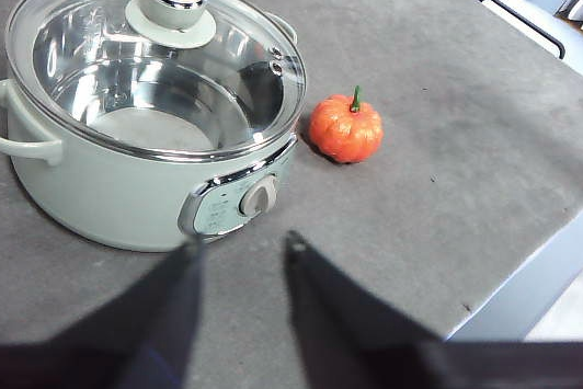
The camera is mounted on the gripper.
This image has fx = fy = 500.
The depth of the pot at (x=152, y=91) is 0.534 m.
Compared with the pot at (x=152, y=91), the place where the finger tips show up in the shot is lower.
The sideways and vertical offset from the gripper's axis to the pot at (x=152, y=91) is 0.099 m left and 0.059 m down.
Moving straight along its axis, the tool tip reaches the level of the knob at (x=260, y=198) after 0.246 m.
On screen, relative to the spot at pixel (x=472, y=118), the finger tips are lower.
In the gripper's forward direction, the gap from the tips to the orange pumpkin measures 0.405 m.
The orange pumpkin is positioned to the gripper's right.
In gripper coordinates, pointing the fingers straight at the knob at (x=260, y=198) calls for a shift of 0.013 m right and 0.107 m down.
